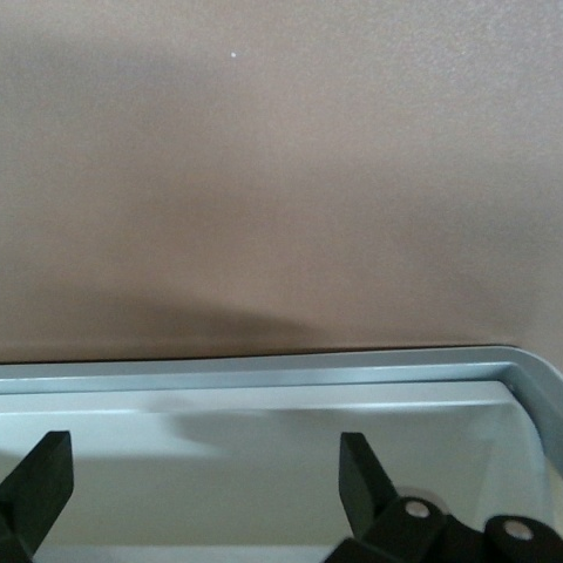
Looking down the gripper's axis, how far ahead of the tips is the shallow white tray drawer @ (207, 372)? Approximately 2.3 cm.
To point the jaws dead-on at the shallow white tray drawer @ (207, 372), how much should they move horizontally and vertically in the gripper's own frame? Left by 0.1 cm / up by 2.5 cm.
